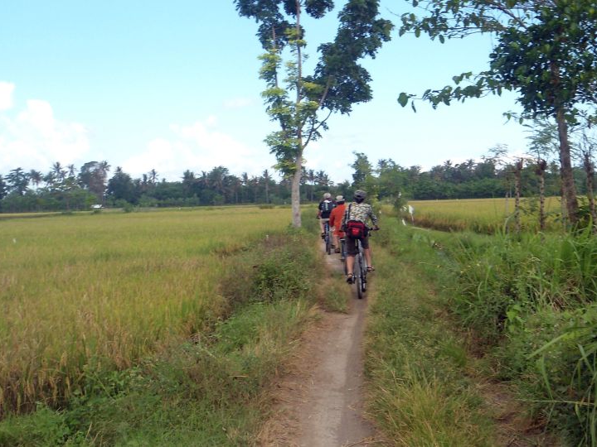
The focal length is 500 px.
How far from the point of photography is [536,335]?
3.82 meters

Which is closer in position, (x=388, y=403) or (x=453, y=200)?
(x=388, y=403)

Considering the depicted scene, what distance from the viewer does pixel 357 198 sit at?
8267 millimetres

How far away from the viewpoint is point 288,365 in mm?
4786

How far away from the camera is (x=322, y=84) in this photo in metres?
17.2

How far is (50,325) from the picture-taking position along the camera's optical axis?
16.3 feet

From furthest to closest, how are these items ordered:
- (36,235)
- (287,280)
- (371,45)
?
1. (36,235)
2. (371,45)
3. (287,280)

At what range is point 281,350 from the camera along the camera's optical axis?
4810 mm

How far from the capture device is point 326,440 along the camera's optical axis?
3544 mm

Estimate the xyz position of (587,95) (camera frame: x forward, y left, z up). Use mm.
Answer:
(4969, -2907, 1288)

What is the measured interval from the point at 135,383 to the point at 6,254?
10.1m

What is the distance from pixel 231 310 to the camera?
6873 millimetres

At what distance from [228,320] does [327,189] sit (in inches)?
1423

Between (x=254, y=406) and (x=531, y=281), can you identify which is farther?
(x=531, y=281)

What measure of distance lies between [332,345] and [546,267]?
2.41m

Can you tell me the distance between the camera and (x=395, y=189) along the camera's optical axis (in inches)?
930

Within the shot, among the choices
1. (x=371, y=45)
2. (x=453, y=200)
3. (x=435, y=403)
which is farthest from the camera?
(x=453, y=200)

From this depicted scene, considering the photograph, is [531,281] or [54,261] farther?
[54,261]

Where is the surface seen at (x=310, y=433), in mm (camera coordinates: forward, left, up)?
(3658, -89, -1551)

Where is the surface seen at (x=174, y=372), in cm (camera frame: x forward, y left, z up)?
(419, 104, -126)

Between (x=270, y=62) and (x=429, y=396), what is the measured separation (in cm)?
1499

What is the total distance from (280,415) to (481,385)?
65.9 inches

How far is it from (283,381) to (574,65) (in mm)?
4026
